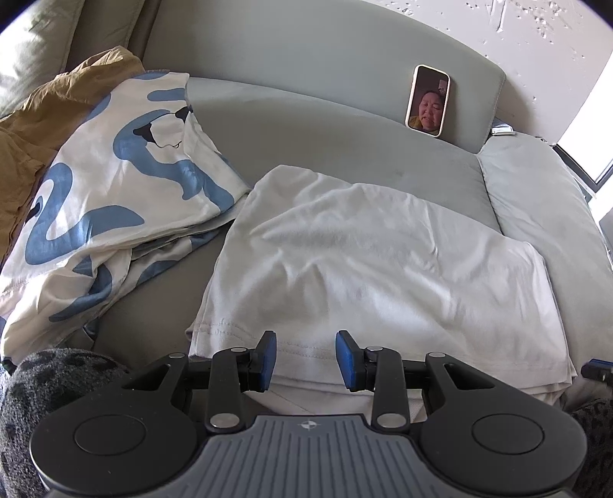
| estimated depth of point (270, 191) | 10.7 in |
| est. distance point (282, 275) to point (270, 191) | 3.9 in |
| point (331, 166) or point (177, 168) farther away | point (331, 166) |
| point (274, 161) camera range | 13.2 in |
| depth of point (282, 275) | 8.6 in |
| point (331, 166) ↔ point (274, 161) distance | 3.0 in |
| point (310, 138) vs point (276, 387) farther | point (310, 138) |
